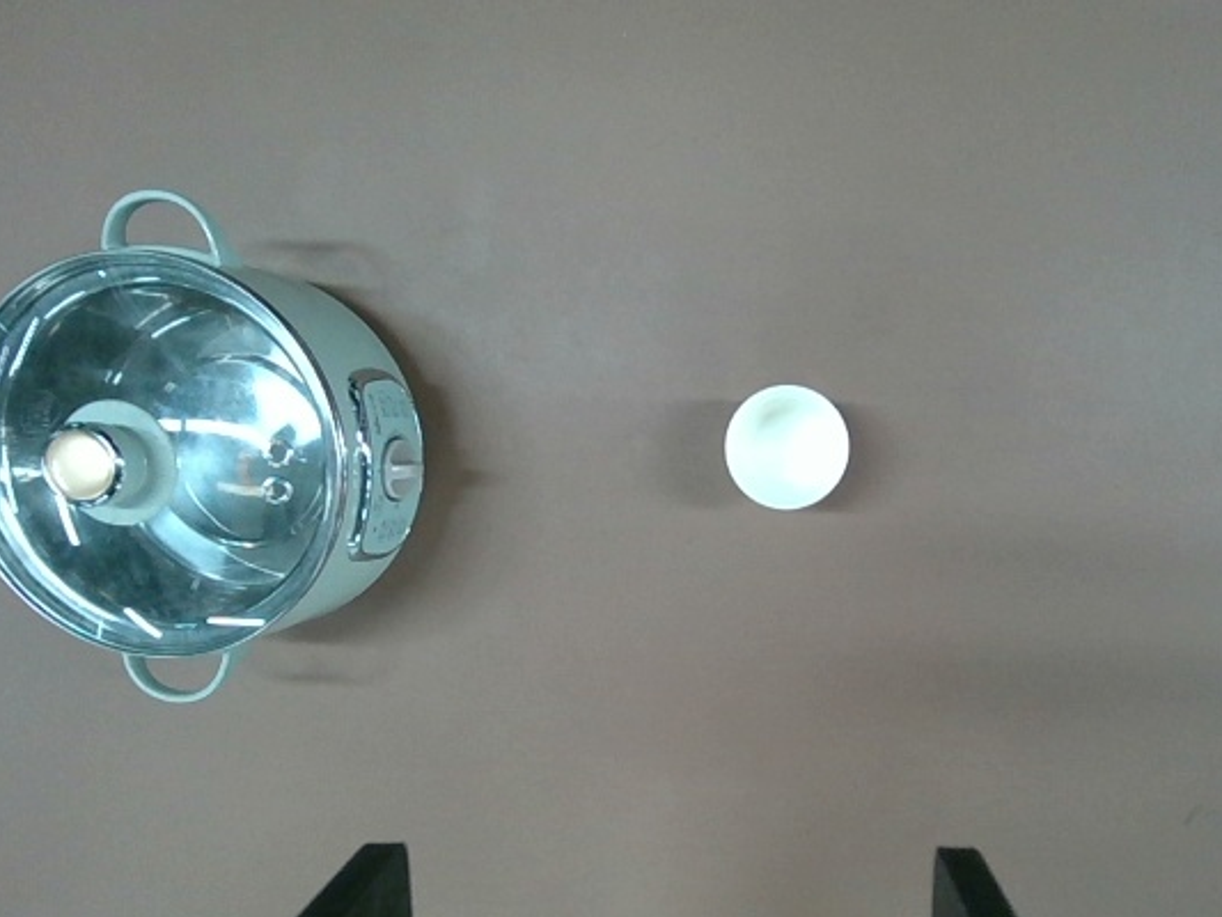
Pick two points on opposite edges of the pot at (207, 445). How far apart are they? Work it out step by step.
Real size ≈ 26.1 cm
Edge pixels: (28, 600), (330, 299)
Size in pixels = √((330 − 28)² + (600 − 299)²) = 426 px
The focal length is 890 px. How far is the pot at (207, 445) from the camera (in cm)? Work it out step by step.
Distance from the camera = focal length × real size ÷ size in pixels = 890 × 26.1 ÷ 426 = 54.5 cm
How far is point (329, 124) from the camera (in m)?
0.62
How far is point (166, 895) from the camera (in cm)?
71.8
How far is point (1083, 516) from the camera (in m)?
0.64
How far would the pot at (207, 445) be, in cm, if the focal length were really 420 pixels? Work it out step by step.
Distance from the camera = focal length × real size ÷ size in pixels = 420 × 26.1 ÷ 426 = 25.7 cm
